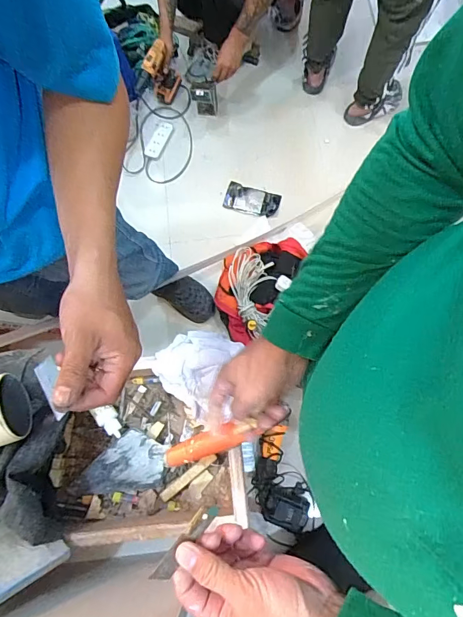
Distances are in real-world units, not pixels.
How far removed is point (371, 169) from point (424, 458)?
0.24 meters

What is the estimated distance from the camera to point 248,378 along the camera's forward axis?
0.42m

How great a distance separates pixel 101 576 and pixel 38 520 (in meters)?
0.12

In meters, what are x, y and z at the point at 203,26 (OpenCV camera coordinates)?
(-0.107, -1.078, 1.514)

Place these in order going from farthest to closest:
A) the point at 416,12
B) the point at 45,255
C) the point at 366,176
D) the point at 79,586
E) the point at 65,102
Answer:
the point at 416,12 → the point at 45,255 → the point at 79,586 → the point at 65,102 → the point at 366,176

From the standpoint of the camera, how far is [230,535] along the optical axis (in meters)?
0.35

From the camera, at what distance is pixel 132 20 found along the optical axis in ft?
5.01

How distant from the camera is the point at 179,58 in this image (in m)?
1.53

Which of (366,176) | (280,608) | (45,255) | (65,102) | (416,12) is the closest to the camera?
(280,608)

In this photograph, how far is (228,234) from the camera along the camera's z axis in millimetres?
1408

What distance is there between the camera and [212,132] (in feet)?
5.01

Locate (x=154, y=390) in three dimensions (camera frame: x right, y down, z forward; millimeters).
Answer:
(-128, 137, 658)

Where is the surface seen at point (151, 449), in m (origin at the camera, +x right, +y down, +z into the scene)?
(-0.123, 0.216, 0.605)

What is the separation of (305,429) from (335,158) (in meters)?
1.38

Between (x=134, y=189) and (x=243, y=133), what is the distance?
0.48 metres

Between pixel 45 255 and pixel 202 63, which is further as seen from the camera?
pixel 202 63

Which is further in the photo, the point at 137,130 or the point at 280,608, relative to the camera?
the point at 137,130

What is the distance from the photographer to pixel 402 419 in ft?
0.72

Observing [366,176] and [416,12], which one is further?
[416,12]

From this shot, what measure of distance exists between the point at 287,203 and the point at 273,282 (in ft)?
1.38

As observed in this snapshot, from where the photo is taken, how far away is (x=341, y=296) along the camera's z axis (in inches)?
15.12

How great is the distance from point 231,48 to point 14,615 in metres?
1.49

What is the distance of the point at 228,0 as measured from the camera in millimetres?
1214
